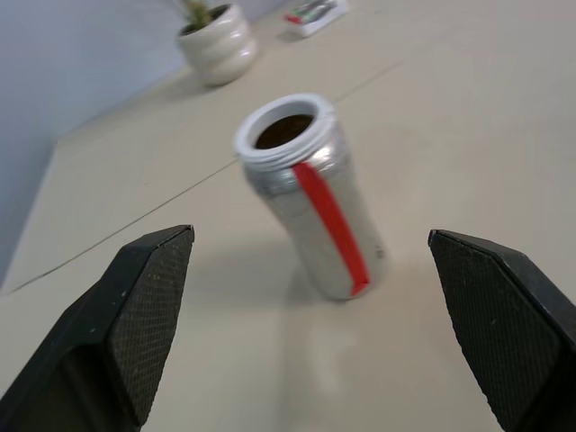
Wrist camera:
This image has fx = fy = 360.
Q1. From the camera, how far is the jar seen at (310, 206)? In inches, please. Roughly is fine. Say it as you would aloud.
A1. six inches

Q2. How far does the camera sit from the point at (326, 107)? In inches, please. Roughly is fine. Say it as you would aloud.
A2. six inches

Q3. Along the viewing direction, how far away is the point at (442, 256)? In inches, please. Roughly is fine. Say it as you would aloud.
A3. four inches

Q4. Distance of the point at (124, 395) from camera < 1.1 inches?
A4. no

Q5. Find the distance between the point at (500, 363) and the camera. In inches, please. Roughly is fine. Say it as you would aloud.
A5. three inches

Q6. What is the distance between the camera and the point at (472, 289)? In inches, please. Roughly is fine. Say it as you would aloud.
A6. three inches

